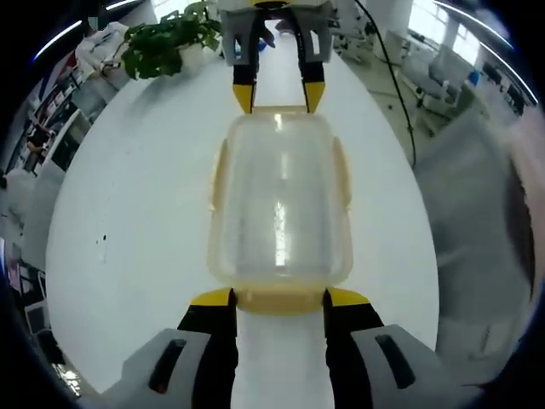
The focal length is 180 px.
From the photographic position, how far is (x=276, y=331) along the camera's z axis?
175 mm

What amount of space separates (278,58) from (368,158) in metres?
0.465

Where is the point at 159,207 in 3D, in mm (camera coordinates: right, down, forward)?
(-192, 5, 249)

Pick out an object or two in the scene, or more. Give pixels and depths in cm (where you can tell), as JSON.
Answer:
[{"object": "container", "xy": [279, 200]}, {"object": "white bench", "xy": [128, 221], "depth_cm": 24.2}]

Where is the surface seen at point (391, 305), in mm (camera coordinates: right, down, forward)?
(150, 133, 176)

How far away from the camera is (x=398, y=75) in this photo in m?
1.736

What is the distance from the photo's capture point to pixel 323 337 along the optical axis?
168mm

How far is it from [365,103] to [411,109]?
1.930 metres

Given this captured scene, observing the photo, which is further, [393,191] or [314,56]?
[393,191]

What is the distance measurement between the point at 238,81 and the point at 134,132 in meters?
0.417

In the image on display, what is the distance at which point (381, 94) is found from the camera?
157.3cm

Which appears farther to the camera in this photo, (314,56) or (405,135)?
(405,135)

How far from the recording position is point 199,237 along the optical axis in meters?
0.227

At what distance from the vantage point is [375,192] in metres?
0.240

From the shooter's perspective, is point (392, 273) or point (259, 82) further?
point (259, 82)

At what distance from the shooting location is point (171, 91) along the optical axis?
417 millimetres

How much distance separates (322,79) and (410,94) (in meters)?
2.627

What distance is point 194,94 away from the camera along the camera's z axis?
0.383 meters
